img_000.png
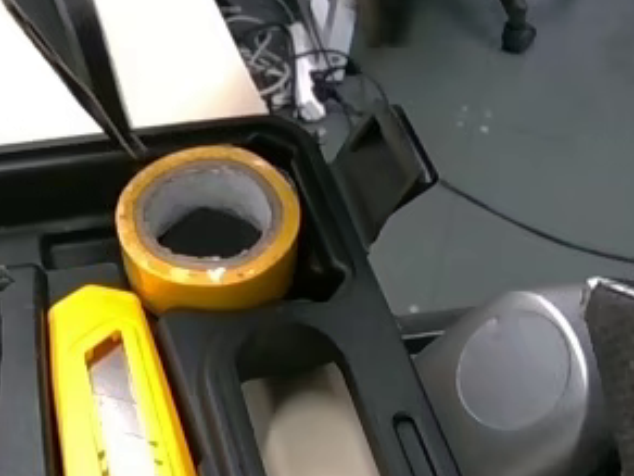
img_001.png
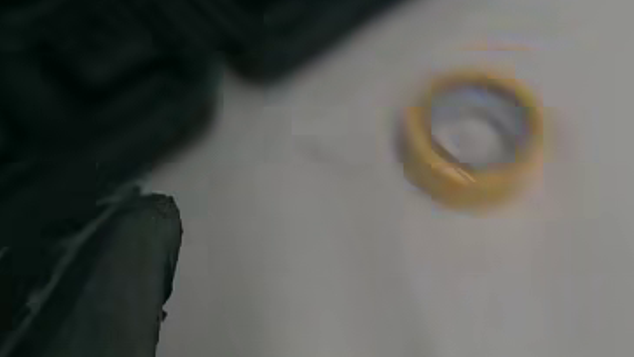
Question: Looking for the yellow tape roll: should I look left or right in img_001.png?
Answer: Right.

